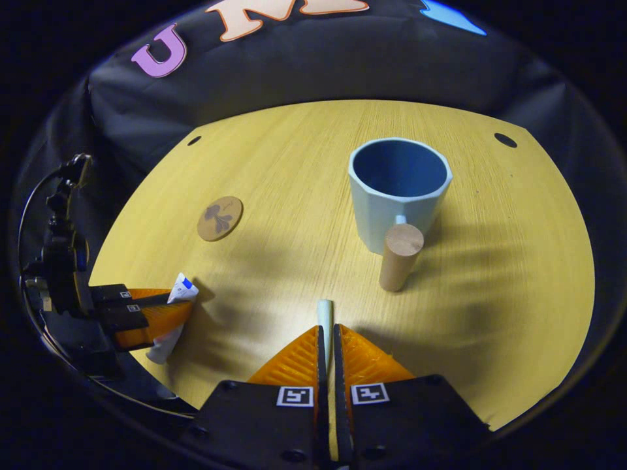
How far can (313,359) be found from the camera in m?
0.095

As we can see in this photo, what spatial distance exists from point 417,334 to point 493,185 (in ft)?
0.800

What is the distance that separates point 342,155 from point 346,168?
0.035 metres

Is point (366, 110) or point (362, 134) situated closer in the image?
point (362, 134)

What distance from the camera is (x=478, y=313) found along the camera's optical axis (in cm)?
14.1

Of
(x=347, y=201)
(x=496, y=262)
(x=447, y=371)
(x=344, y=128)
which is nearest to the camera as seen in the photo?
(x=447, y=371)

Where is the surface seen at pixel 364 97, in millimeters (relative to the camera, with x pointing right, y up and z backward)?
(119, 386, -399)

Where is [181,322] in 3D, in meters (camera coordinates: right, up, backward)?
(-0.160, -0.116, -0.193)

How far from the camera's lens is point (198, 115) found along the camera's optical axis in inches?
20.61

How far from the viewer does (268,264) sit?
0.228m

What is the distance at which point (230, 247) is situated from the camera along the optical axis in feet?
0.836

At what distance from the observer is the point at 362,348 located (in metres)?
0.102

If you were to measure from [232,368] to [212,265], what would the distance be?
0.147 metres

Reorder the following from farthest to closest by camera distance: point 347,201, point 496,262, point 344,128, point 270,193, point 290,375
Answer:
point 344,128
point 270,193
point 347,201
point 496,262
point 290,375

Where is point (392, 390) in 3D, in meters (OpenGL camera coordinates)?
(0.029, -0.068, -0.055)

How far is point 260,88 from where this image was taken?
41.7 centimetres

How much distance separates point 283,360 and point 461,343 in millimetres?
162

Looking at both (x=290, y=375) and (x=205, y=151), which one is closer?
(x=290, y=375)

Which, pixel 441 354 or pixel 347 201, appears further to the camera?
pixel 347 201

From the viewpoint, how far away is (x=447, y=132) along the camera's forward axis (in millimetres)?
276

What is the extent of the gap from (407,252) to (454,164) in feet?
0.790

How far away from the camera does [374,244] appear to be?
18.7 cm

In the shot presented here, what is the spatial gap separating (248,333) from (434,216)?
8.49 inches
